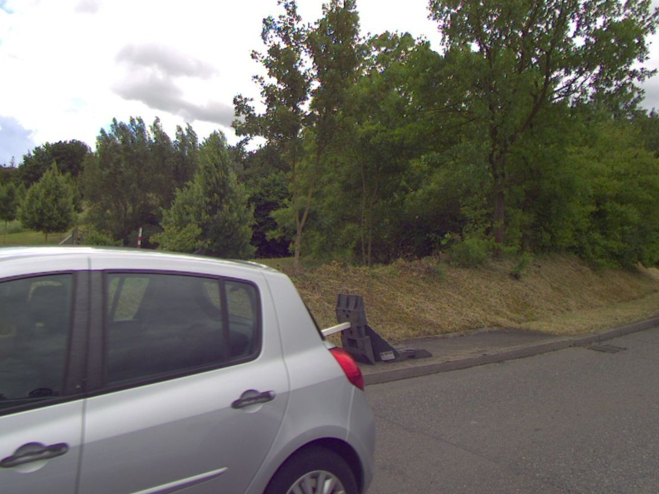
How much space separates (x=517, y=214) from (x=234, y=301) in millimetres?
14892

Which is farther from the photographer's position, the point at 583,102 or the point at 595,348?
the point at 583,102

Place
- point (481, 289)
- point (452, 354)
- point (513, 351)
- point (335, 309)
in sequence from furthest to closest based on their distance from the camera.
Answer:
point (481, 289) → point (513, 351) → point (452, 354) → point (335, 309)

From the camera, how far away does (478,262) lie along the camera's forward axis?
14.0 m

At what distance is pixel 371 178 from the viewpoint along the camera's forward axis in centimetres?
1992

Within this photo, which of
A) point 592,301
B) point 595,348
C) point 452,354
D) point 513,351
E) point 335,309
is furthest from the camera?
point 592,301

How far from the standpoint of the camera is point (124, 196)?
5944cm

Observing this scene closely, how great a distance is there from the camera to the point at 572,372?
7.65m

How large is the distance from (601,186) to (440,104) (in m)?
6.48

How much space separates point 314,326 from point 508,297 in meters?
10.0

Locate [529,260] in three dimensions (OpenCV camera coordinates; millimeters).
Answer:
(4901, 308, 15872)

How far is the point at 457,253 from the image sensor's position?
1376 centimetres

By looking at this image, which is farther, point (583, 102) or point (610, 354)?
point (583, 102)

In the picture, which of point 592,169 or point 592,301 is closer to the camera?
point 592,301

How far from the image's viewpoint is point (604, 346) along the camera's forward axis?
10.0 metres

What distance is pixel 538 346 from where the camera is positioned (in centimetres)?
939

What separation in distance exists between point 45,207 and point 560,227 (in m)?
40.0

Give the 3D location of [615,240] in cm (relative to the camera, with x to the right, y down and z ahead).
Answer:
(824, -18, 1902)

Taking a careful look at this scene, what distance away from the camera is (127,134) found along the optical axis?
63.8 m

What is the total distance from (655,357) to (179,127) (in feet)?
191

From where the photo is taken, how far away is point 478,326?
1037cm

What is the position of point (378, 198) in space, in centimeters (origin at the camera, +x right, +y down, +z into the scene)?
(158, -158, 2057)

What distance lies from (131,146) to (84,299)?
6401cm
